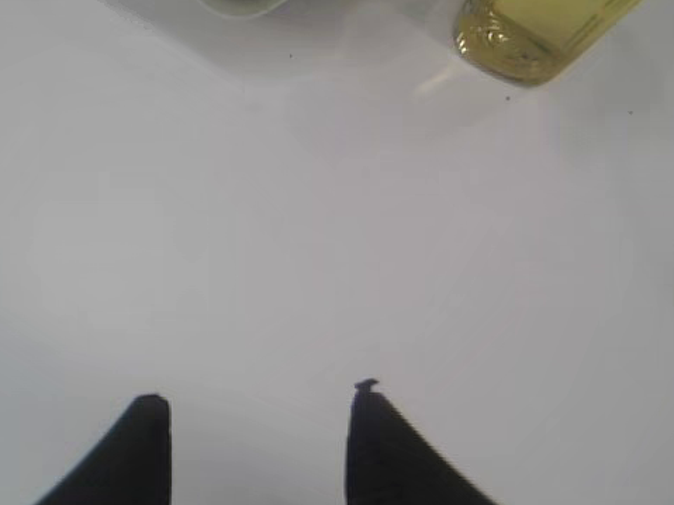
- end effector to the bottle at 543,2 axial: 23 cm.
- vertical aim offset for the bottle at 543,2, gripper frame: Up: 7 cm.
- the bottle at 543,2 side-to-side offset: Right: 13 cm.
